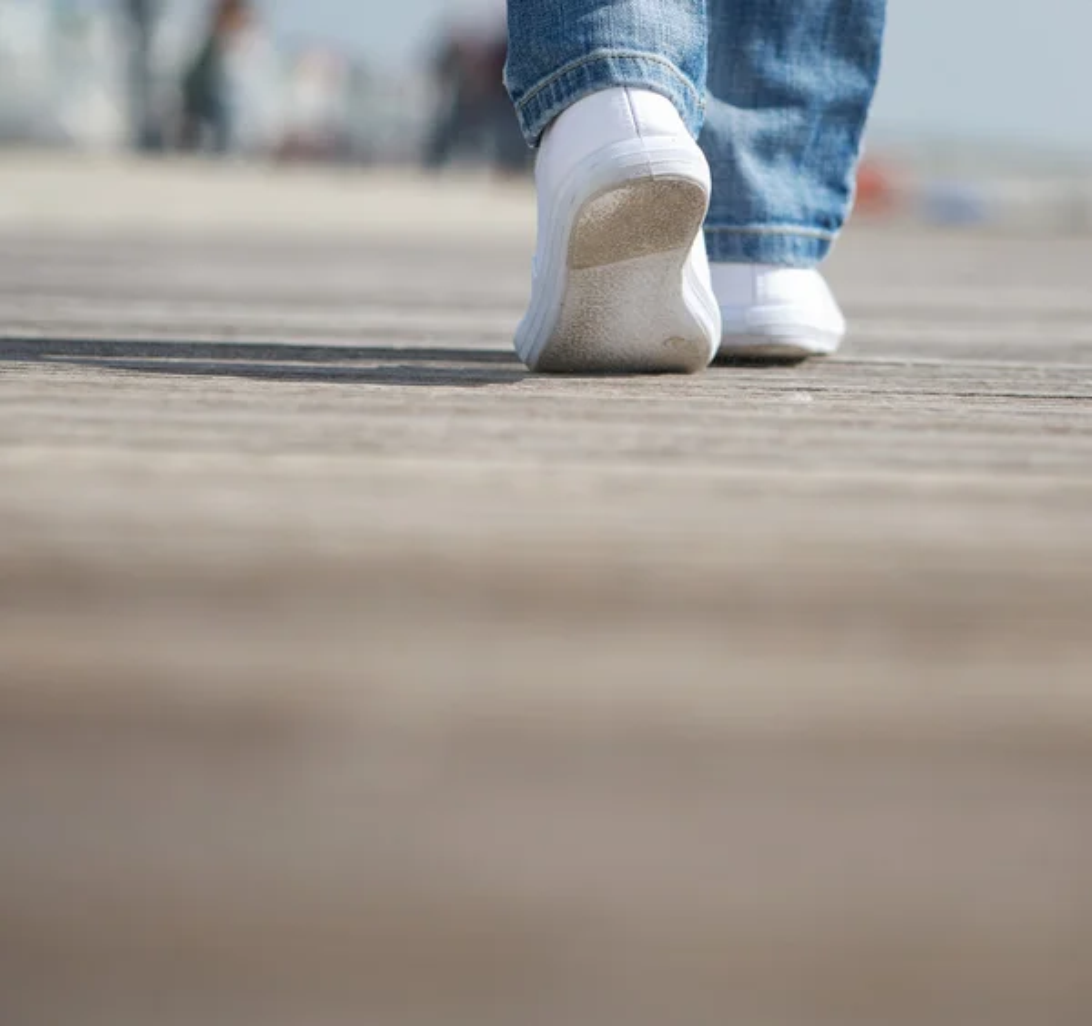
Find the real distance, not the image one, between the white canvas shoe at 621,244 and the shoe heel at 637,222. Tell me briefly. Estimated: 16 millimetres.
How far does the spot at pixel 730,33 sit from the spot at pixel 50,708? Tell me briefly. roughly 783 millimetres
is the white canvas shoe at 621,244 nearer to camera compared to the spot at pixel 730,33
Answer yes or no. Yes.
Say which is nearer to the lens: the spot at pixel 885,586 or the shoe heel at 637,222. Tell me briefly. The spot at pixel 885,586.
